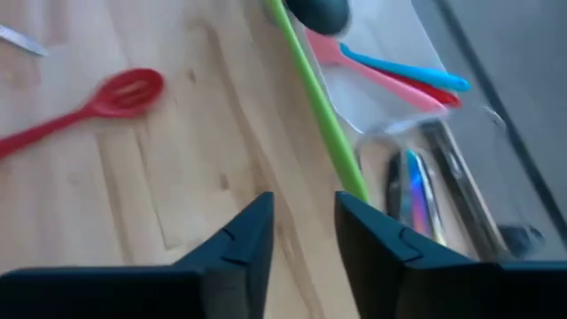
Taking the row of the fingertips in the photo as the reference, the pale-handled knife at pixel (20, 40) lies above it.
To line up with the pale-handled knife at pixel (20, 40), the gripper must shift left.
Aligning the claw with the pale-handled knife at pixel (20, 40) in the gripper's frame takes 33.1 cm left and 6.6 cm up.
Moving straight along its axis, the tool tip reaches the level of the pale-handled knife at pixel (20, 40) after 28.3 cm.
